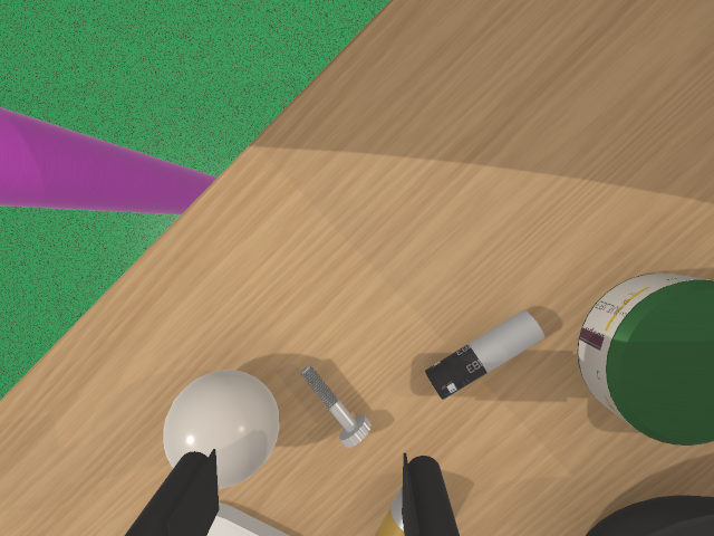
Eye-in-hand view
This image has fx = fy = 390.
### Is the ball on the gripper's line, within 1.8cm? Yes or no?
No.

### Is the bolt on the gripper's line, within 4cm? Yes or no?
Yes.

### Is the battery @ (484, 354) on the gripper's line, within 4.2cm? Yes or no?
No.

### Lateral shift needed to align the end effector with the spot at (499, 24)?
Right 9.0cm.

